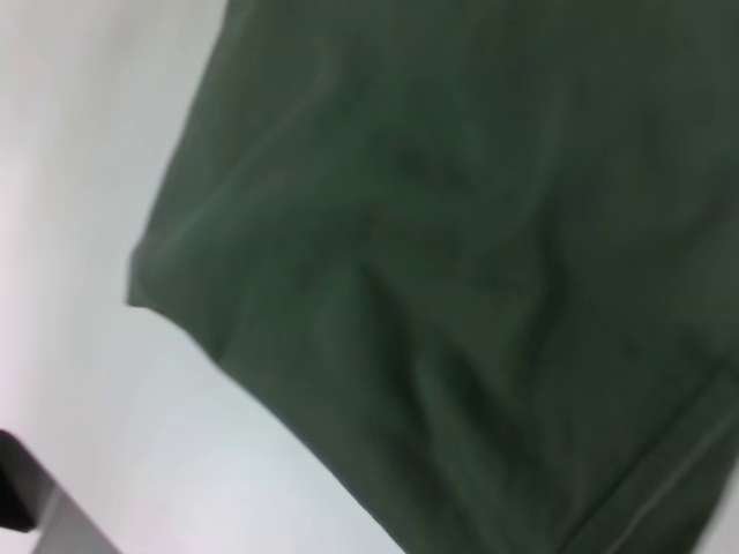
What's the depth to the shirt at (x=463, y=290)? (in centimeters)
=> 26.5 cm
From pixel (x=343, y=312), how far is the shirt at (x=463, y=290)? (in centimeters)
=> 5.4 cm
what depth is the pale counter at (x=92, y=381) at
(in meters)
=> 0.363 m
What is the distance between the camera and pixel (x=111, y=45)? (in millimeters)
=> 372 mm
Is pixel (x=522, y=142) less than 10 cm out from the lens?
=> No
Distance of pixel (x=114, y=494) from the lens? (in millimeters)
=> 351 mm
